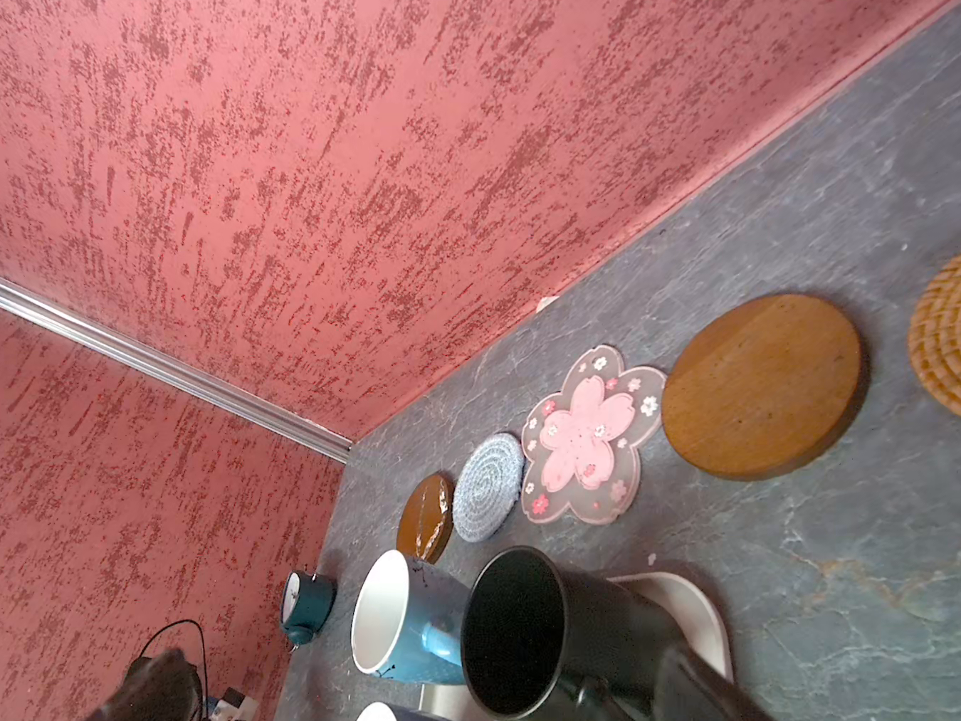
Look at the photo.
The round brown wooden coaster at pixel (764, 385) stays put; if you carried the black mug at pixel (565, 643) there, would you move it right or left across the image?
Right.
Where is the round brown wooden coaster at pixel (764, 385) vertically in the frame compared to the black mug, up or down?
Up.
